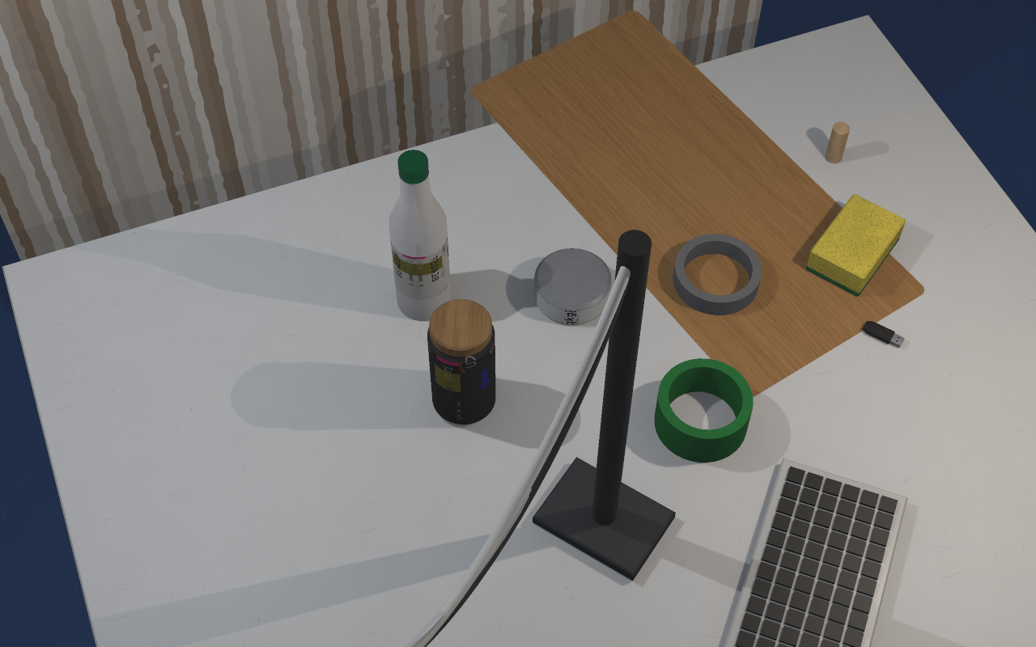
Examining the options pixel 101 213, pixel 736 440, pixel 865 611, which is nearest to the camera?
pixel 865 611

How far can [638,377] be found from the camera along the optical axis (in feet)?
5.17

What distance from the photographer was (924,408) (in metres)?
1.55

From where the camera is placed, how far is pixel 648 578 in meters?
1.44

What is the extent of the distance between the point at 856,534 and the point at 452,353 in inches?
17.21

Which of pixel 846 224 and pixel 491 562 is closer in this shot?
pixel 491 562

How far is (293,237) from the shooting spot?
168.3 centimetres

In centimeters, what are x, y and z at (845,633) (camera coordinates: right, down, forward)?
(31.1, 29.4, 139.2)

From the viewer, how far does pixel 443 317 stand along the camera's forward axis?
144.5 centimetres

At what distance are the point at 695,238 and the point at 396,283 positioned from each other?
342 mm

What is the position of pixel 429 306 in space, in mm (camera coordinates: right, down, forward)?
(-96, -19, 1594)

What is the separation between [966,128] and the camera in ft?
9.67

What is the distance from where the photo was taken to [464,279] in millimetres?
1649

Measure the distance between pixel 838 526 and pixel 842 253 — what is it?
0.33 metres

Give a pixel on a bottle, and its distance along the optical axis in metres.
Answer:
(418, 242), 1.502 metres

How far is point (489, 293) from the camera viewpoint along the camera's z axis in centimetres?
163.9

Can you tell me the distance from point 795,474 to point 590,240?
37.2 centimetres

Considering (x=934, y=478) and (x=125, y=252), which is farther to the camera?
(x=125, y=252)
